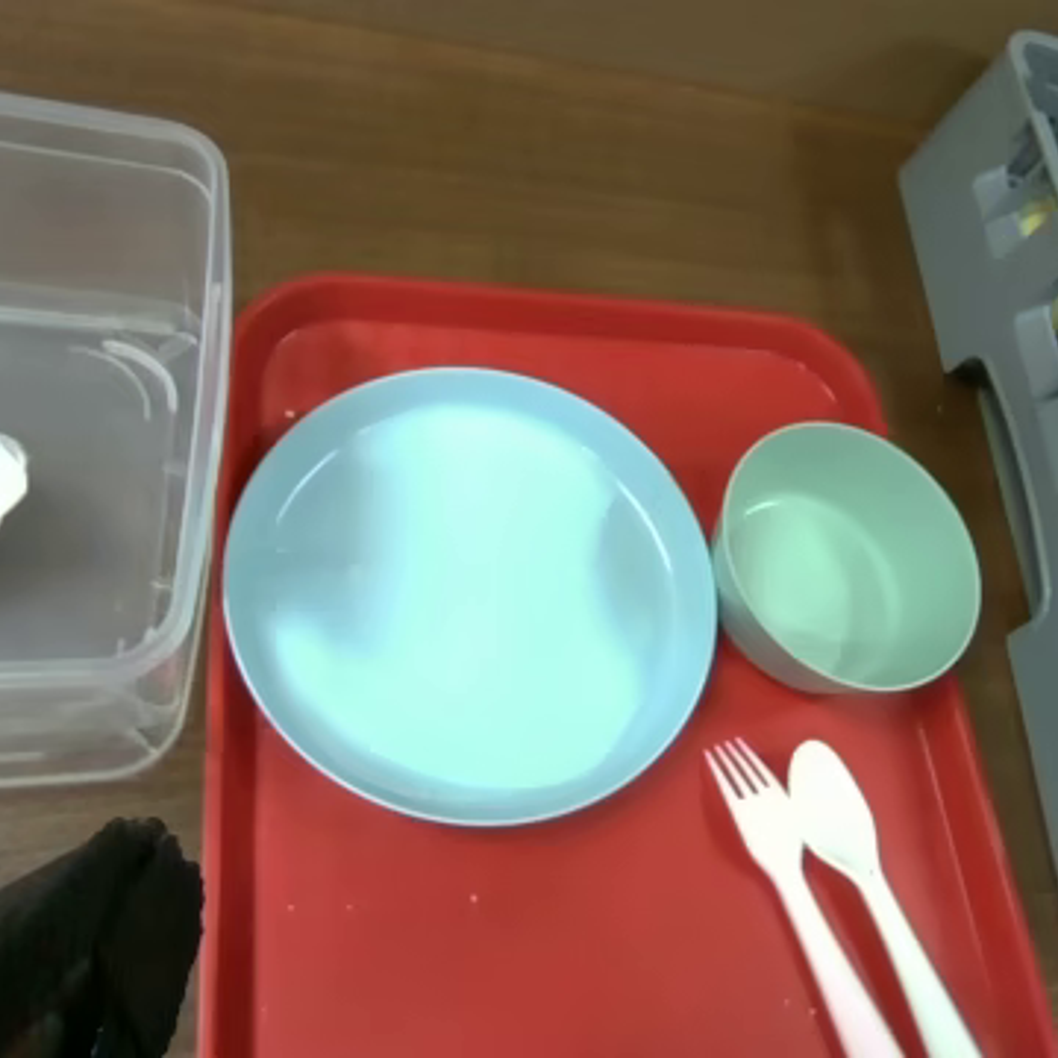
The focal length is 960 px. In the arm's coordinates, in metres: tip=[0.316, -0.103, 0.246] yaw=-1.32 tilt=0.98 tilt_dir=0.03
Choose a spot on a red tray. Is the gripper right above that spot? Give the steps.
Red tray: at (577, 938)
Where the gripper would land: (394, 980)
Offset right in the picture ≈ 0.062 m
Offset up in the picture ≈ 0.015 m
Picture right, in the arm's axes = (cos(yaw), sin(yaw)) = (cos(-1.32), sin(-1.32)) = (0.248, -0.969)
Picture up, in the arm's axes = (-sin(yaw), cos(yaw)) = (0.969, 0.248)
Move = offset right × picture right + offset up × picture up = 0.062 × (0.248, -0.969) + 0.015 × (0.969, 0.248) = (0.030, -0.056) m
Goal = tip + move = (0.316, -0.103) + (0.030, -0.056) = (0.346, -0.159) m
Distance to move = √(0.030² + (-0.056)²) = 0.064 m
Lined up (within 0.02 m)? 0.064 ≥ 0.02, so no
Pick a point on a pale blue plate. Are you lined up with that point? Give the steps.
Pale blue plate: at (471, 603)
Where the gripper would land: (394, 980)
Offset right in the picture ≈ 0.012 m
Offset up in the picture ≈ 0.135 m
Picture right, in the arm's axes = (cos(yaw), sin(yaw)) = (cos(-1.32), sin(-1.32)) = (0.248, -0.969)
Picture up, in the arm's axes = (-sin(yaw), cos(yaw)) = (0.969, 0.248)
Move = offset right × picture right + offset up × picture up = 0.012 × (0.248, -0.969) + 0.135 × (0.969, 0.248) = (0.134, 0.022) m
Goal = tip + move = (0.316, -0.103) + (0.134, 0.022) = (0.450, -0.081) m
Distance to move = √(0.134² + 0.022²) = 0.136 m
Lined up (within 0.02 m)? 0.136 ≥ 0.02, so no
